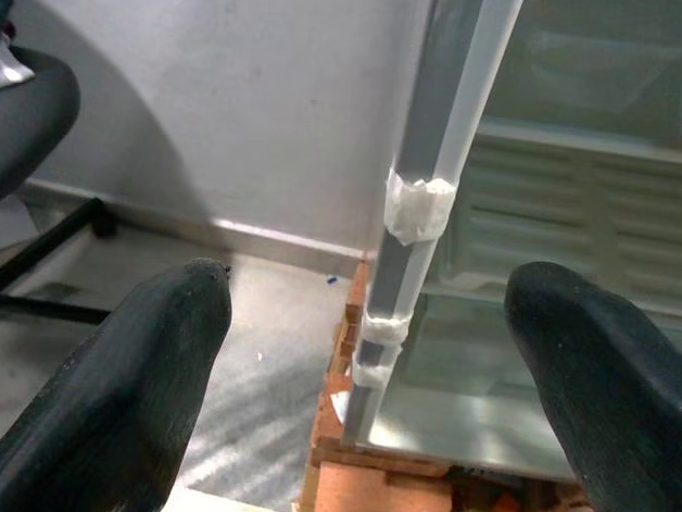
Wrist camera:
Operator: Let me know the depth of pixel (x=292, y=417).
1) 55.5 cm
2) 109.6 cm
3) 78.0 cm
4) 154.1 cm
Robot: 3) 78.0 cm
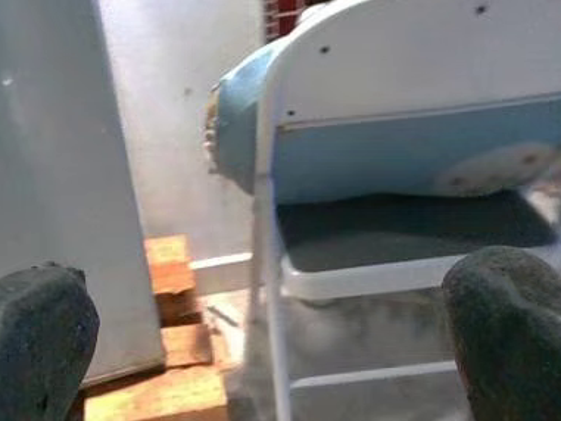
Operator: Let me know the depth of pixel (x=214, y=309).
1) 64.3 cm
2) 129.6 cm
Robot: 2) 129.6 cm
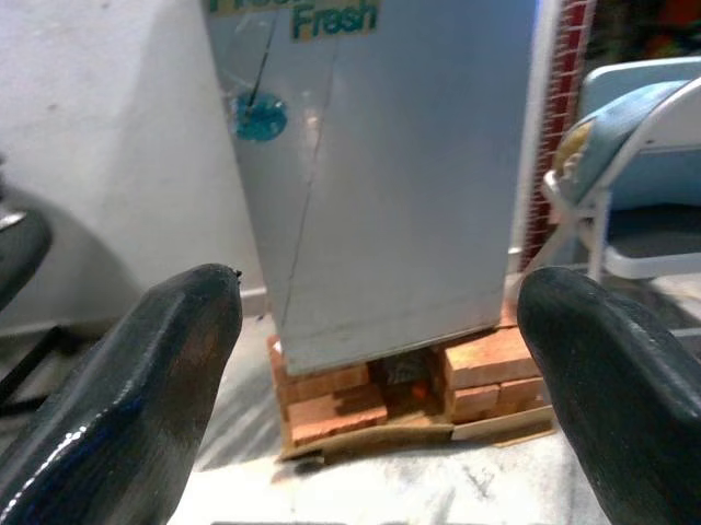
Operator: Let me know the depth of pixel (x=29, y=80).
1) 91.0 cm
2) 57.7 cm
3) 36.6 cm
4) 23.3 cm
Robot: 1) 91.0 cm
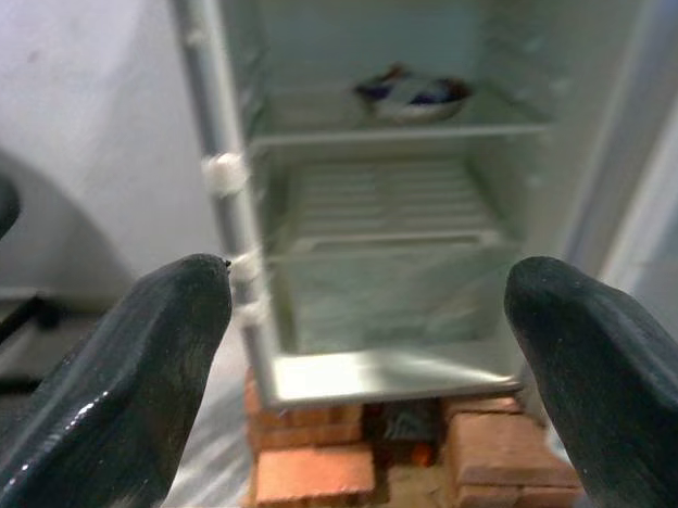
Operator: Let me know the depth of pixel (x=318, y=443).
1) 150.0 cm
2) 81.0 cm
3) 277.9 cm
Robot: 2) 81.0 cm
